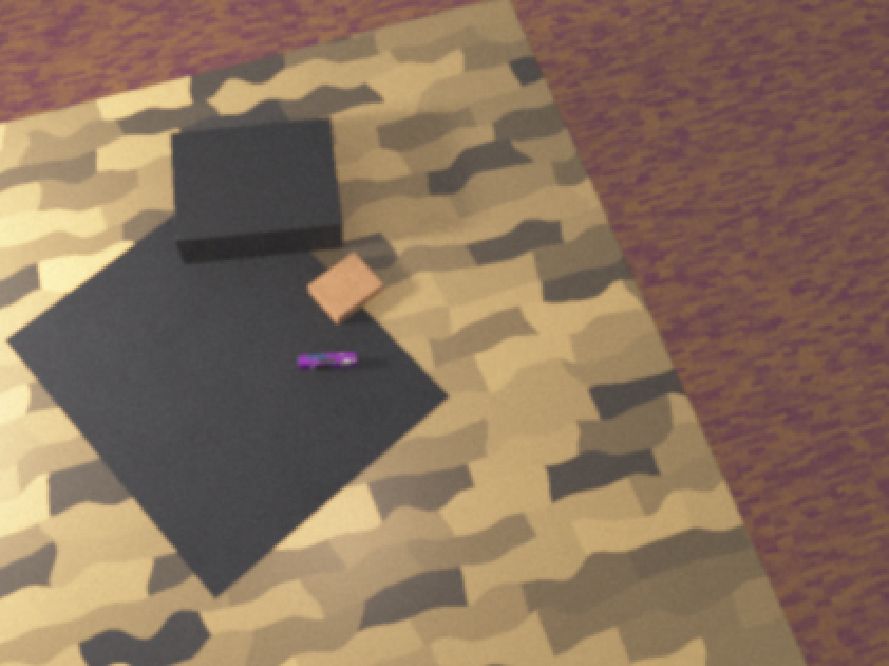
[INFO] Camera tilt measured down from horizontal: 67 degrees
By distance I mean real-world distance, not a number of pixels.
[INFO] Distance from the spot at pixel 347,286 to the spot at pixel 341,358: 8.6 cm
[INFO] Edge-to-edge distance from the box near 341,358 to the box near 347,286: 4.1 cm
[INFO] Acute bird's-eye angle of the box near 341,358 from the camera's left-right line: 6 degrees
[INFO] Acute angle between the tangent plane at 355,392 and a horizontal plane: 0 degrees
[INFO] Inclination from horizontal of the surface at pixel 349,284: 0 degrees
